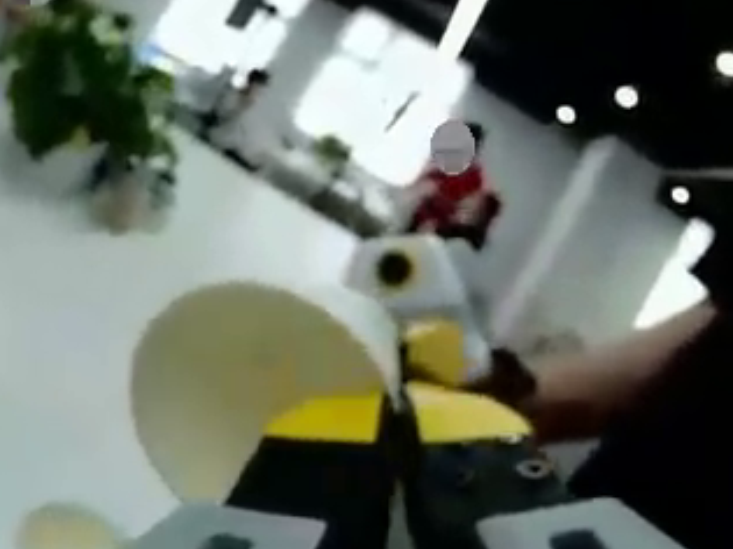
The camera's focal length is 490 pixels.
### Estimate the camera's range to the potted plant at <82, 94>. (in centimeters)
The depth is 62.1 cm.

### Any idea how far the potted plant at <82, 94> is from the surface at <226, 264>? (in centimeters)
roughly 45.3 cm

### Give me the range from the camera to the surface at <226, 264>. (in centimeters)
I'd estimate 97.9 cm.

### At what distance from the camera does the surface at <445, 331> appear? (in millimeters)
Estimated at 186 mm.

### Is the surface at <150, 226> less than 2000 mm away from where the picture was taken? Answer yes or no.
Yes.

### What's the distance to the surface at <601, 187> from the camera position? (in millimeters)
About 5103 mm from the camera.

